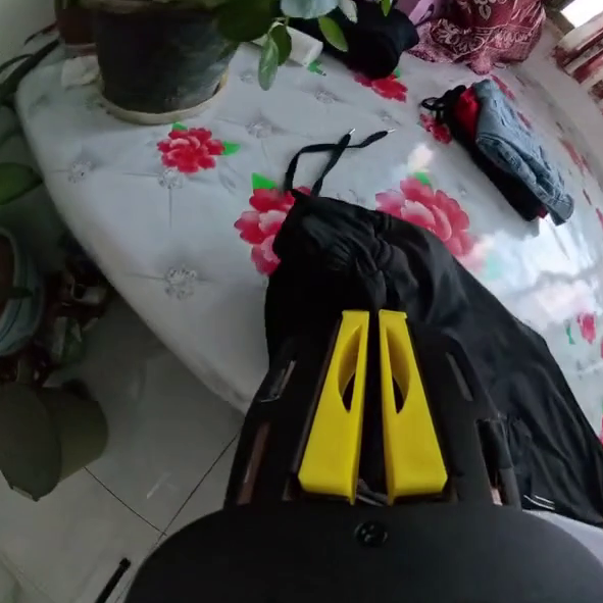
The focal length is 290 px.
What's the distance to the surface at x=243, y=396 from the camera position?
Around 272 millimetres.
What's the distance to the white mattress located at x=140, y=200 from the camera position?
Around 284 millimetres.
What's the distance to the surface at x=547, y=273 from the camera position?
Around 472 millimetres.
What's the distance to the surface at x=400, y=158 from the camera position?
Around 413 millimetres.
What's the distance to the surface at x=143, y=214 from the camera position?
Around 281 millimetres.
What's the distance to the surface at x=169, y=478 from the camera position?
Around 866 millimetres.
